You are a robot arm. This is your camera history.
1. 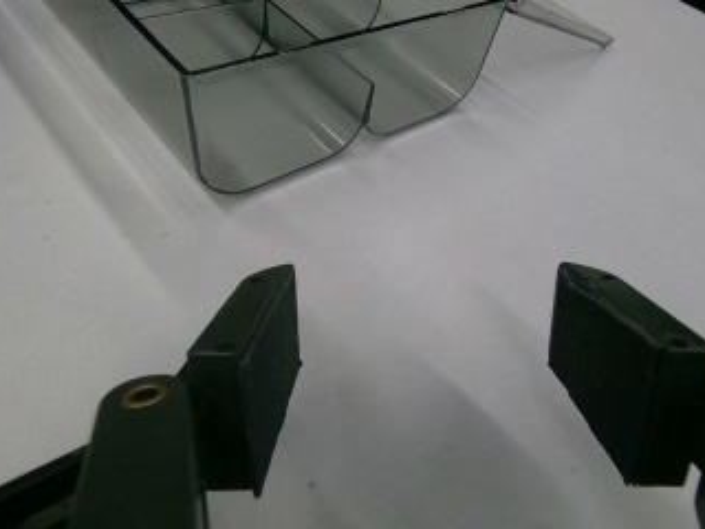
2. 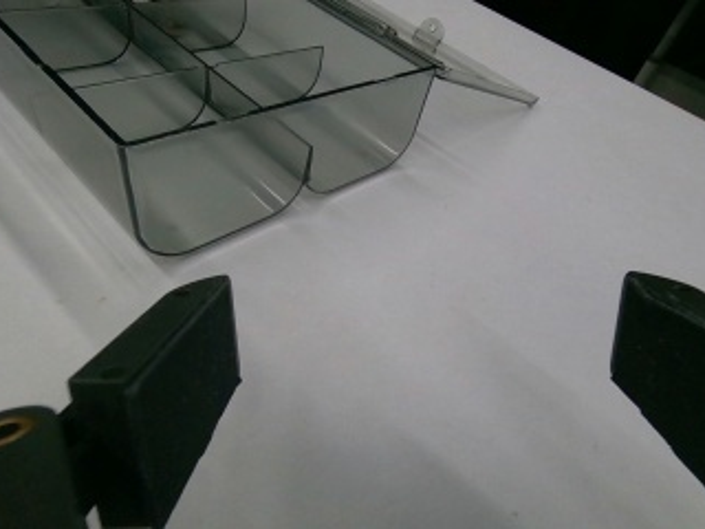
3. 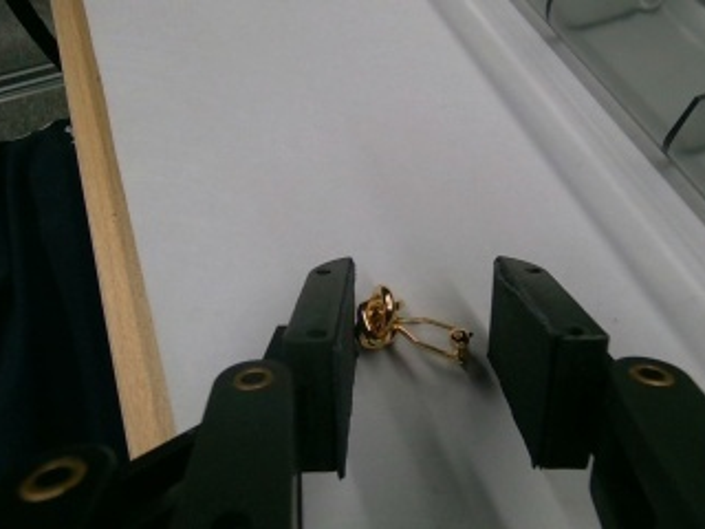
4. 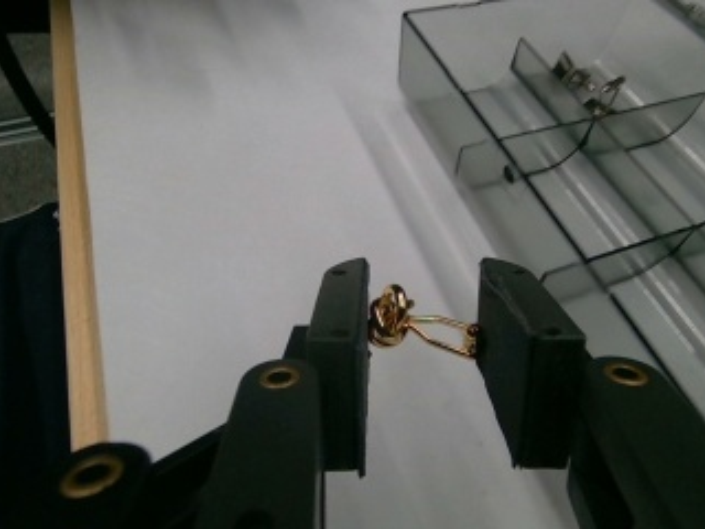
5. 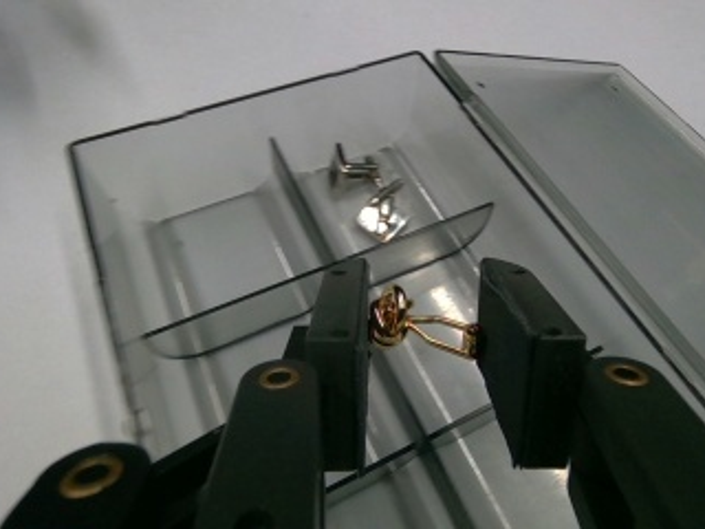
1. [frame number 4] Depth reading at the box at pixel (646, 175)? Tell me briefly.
I'd estimate 20.0 cm.
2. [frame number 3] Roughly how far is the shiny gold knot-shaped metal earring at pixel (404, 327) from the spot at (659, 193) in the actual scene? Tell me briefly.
That's roughly 8.1 cm.
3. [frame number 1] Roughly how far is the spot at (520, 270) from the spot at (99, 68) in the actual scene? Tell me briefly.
About 16.2 cm apart.
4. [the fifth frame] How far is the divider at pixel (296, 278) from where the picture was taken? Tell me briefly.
I'd say 14.7 cm.
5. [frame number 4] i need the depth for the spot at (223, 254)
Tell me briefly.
I'd say 17.9 cm.
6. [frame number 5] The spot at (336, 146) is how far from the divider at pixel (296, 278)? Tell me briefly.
Looks like 6.8 cm.
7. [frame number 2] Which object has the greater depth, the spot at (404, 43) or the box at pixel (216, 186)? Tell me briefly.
Looks like the spot at (404, 43).
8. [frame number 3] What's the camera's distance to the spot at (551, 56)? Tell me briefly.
About 15.3 cm from the camera.
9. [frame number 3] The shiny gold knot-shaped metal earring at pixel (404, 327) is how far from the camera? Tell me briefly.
Close to 11.2 cm.
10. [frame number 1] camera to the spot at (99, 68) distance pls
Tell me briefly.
17.6 cm, roughly.
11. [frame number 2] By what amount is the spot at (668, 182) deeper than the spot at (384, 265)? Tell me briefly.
My estimate is 8.6 cm.
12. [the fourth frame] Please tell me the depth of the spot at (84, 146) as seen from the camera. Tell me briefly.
The spot at (84, 146) sits about 20.9 cm away.
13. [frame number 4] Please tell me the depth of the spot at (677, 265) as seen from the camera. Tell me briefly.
It's about 17.0 cm away.
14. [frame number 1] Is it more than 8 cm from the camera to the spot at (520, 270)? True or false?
True.
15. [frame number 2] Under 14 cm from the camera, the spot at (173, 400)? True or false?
True.
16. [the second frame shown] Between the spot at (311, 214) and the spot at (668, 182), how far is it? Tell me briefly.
I get 20.6 cm.
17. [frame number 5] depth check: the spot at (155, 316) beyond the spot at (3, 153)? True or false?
False.
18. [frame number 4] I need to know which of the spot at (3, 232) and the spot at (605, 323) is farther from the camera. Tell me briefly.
the spot at (3, 232)
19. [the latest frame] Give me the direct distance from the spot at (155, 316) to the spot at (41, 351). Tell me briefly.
The distance is about 3.7 cm.
